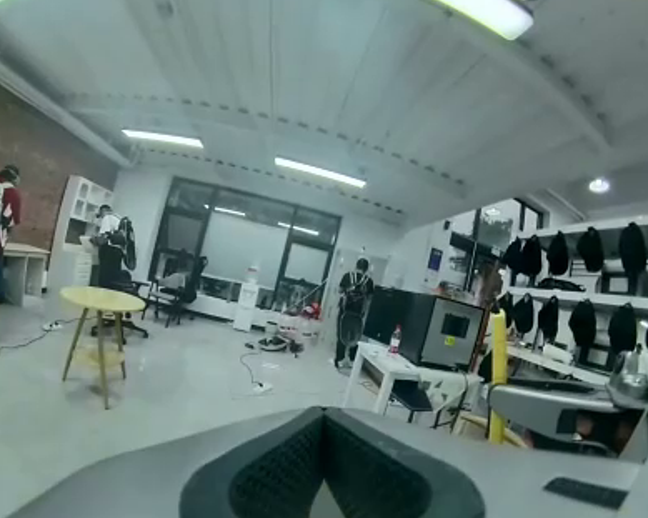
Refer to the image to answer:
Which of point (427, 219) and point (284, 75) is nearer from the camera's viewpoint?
point (284, 75)

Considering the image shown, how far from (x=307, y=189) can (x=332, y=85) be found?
2.768m

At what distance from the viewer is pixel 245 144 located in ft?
11.766

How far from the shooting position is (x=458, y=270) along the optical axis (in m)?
5.399

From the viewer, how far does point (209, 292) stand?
180.33 inches

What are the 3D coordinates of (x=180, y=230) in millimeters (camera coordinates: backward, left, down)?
(-4603, 2830, -613)

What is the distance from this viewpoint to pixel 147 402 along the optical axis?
1420 millimetres

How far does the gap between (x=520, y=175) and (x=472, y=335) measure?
2188mm

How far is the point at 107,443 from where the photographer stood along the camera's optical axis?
898 millimetres

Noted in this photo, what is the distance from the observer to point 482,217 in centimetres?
567.2

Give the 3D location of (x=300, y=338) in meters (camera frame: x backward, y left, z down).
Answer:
(-4.104, 0.395, 1.356)

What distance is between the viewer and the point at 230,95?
2494mm

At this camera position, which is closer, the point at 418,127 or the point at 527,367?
the point at 527,367

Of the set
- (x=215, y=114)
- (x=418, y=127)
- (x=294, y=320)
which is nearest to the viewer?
(x=418, y=127)

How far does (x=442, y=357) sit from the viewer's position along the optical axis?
1.508 meters

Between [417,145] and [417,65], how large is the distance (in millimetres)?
1129

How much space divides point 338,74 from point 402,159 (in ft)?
4.737

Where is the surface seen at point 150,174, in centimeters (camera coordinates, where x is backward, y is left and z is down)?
(-432.5, 338.8, -176.1)

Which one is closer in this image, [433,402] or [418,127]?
[433,402]

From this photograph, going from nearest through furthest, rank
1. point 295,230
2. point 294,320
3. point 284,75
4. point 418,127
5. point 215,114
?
point 284,75 → point 418,127 → point 215,114 → point 294,320 → point 295,230

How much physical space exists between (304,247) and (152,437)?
413.0 cm

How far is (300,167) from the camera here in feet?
10.480

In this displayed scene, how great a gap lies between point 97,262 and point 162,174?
207.6 cm
